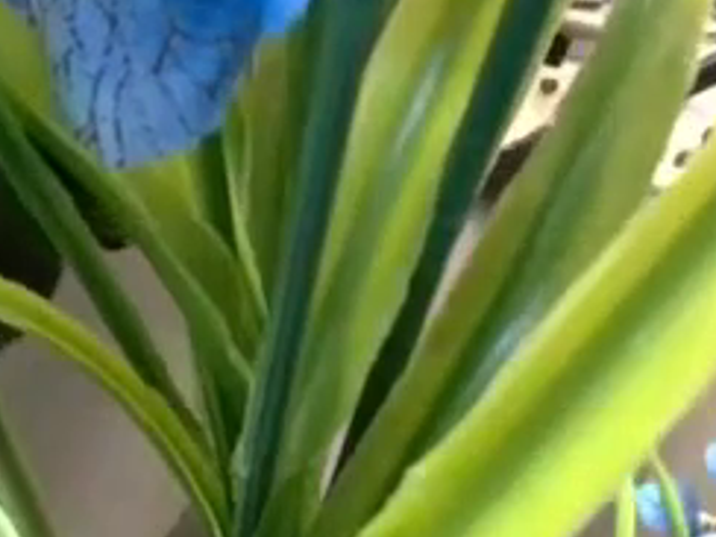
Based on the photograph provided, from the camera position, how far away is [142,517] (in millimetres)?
435

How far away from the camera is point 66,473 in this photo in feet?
1.46

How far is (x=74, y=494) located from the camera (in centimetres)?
43.4

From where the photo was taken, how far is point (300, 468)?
0.09 metres
